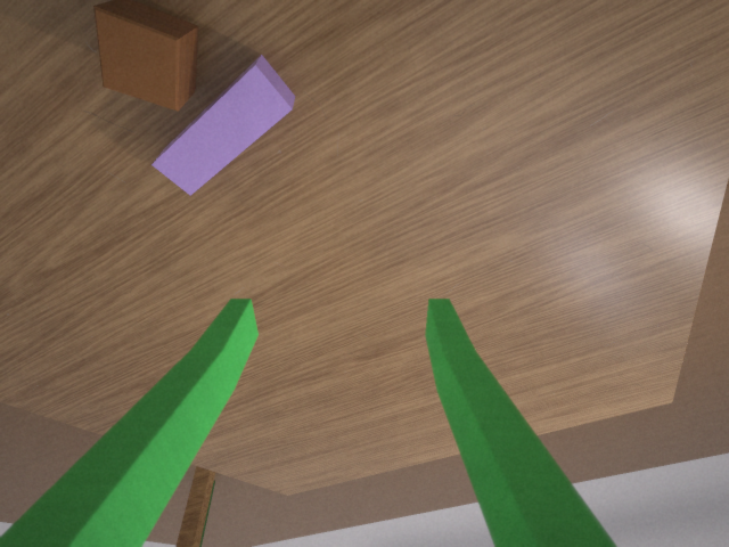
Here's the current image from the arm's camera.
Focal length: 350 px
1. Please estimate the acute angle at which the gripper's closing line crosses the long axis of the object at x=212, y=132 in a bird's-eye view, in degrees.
35°
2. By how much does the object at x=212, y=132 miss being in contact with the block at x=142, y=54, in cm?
1 cm
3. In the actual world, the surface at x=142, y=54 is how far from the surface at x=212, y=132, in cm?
4 cm
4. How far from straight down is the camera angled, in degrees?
44°
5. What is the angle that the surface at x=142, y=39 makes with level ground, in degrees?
0°
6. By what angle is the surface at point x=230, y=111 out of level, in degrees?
0°
